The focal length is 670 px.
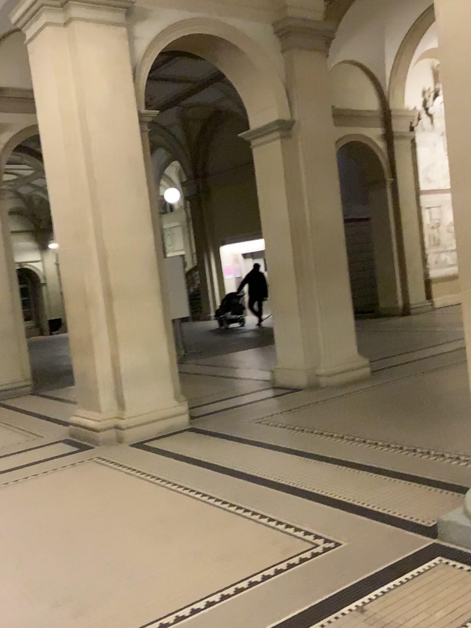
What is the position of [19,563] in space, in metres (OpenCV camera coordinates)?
(-1.18, 1.37, 3.72)

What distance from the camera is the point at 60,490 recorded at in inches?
195

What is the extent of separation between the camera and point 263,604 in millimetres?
2944

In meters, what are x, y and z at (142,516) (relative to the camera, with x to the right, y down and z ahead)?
(-0.58, 1.26, 4.23)

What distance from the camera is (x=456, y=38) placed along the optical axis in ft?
9.96

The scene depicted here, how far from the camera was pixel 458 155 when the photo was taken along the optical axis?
309cm

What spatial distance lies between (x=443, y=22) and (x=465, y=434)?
9.76ft

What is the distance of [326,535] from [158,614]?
1.03 m

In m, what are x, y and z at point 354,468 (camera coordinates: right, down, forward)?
(0.82, 1.06, 4.63)

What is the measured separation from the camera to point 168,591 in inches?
125

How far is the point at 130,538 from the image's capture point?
153 inches

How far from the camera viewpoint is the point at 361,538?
3.49 m

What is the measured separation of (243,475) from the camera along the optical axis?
4.77 metres

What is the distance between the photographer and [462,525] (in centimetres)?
328
